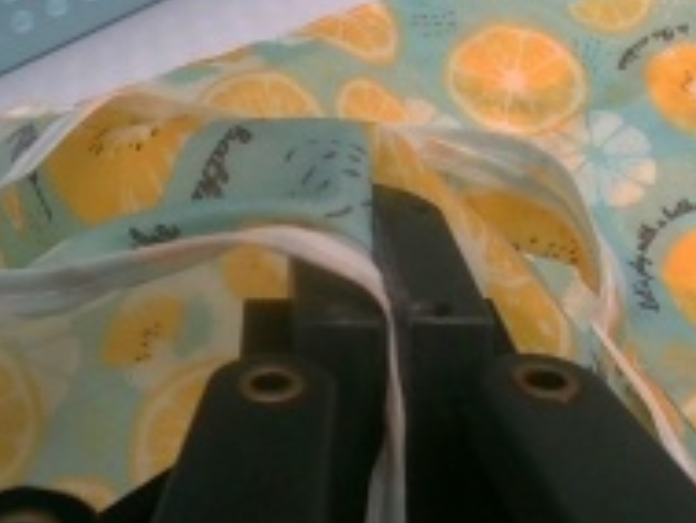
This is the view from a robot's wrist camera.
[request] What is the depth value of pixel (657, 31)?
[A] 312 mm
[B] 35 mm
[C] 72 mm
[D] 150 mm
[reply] [A] 312 mm
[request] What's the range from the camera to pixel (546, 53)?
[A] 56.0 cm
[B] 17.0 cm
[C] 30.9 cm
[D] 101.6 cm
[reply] [C] 30.9 cm
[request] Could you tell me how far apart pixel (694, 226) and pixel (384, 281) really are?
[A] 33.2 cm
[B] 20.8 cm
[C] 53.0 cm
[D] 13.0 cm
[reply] [B] 20.8 cm
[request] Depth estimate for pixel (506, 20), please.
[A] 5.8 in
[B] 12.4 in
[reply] [B] 12.4 in
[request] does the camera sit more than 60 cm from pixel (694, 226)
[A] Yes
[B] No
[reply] [B] No
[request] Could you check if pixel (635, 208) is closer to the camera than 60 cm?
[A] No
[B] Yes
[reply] [B] Yes
